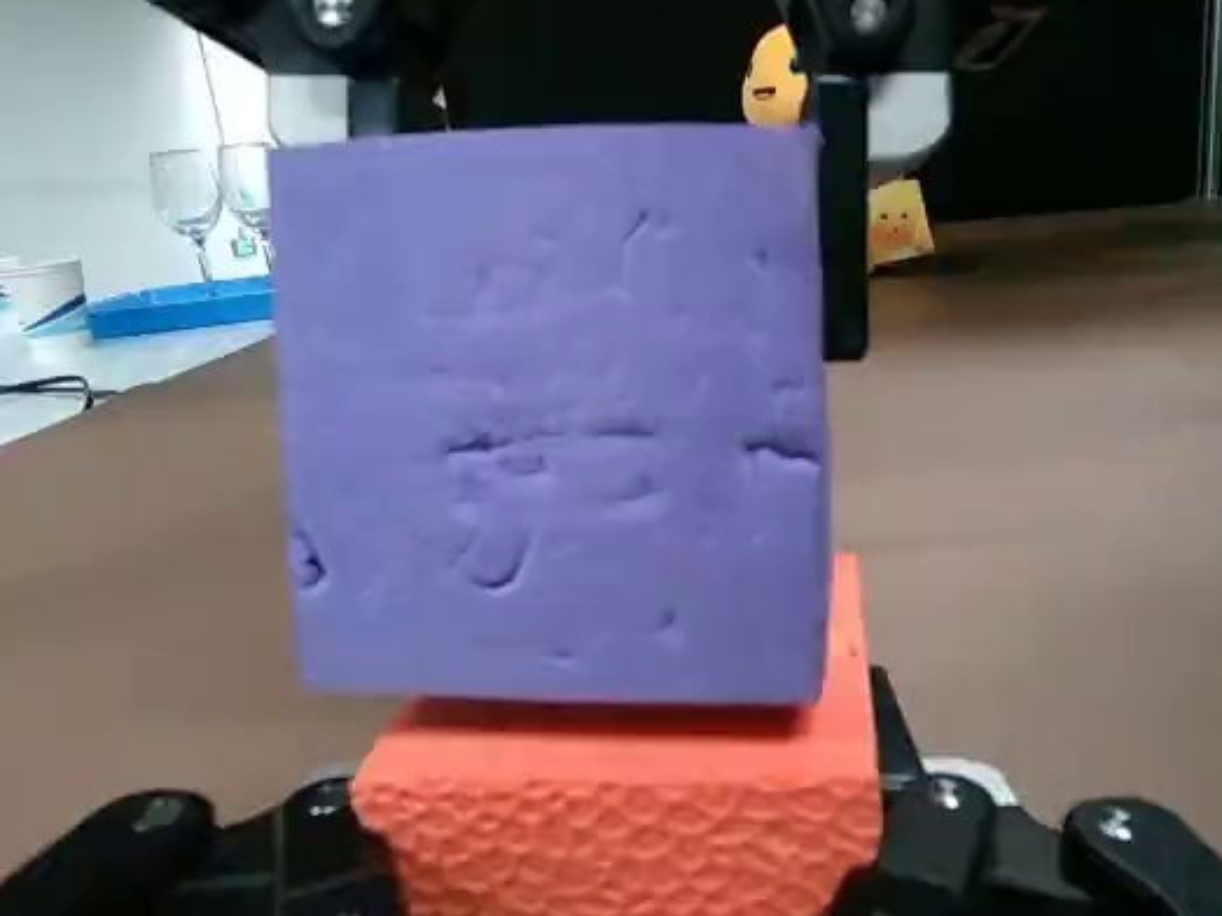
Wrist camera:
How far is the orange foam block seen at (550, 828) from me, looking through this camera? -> 9.8 cm.
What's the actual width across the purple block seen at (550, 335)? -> 5.5 cm.
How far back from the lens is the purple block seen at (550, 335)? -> 8.9 cm.
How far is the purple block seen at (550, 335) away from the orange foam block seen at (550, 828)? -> 5.3 cm.
